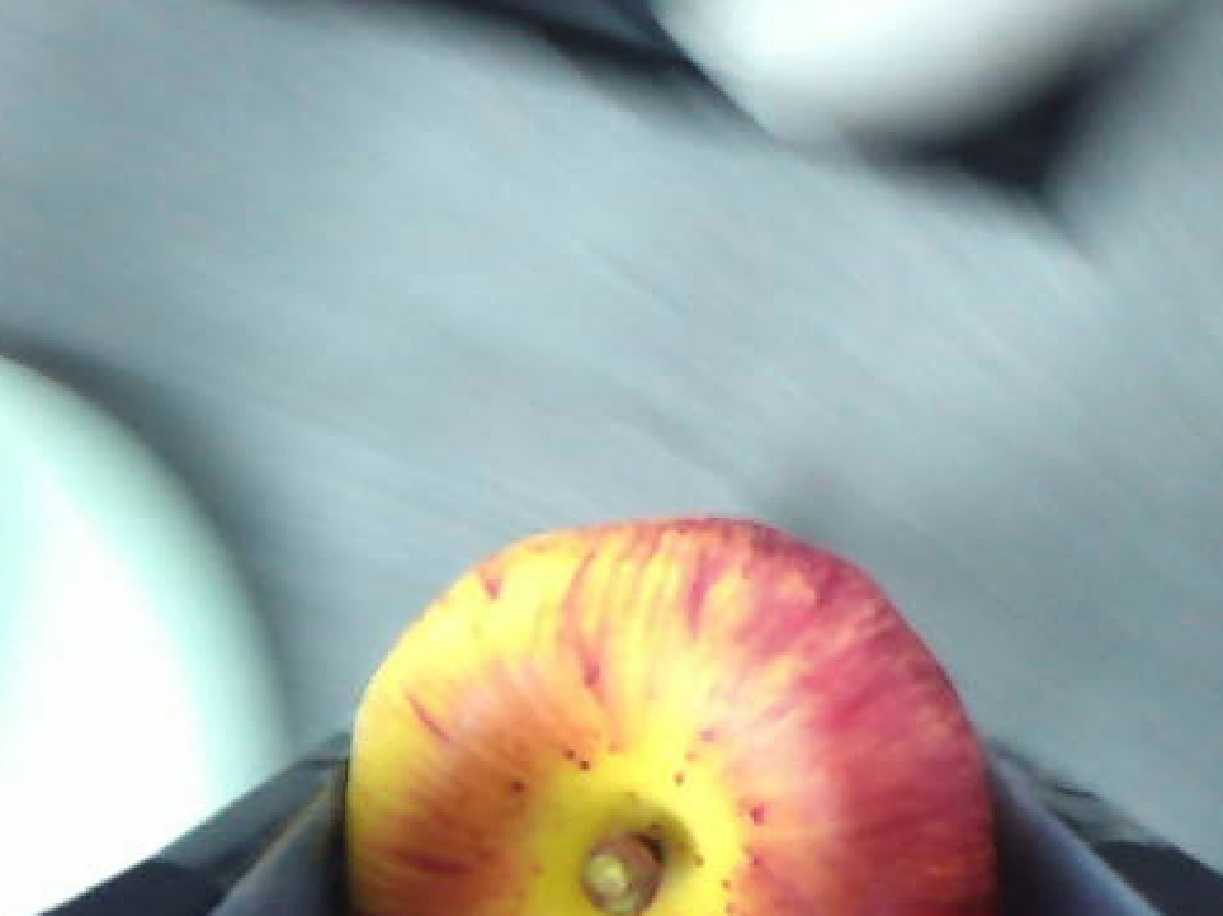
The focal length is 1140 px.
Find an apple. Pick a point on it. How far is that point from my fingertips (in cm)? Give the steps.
Where the fingertips would meet: pixel (671, 754), depth: about 13.4 cm
Apple: pixel (671, 790), depth: about 10.3 cm
Ahead = object depth - fingertip depth = 10.3 - 13.4 = -3.1 cm
Right of the fingertips: about 0.0 cm
Down from the fingertips: about -0.3 cm
Distance = sqrt(ahead^2 + right^2 + down^2) = sqrt((-3.1)^2 + 0.0^2 + (-0.3)^2) = 3.1 cm
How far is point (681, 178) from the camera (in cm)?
24.3
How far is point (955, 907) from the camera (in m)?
0.10
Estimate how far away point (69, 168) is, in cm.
25.9
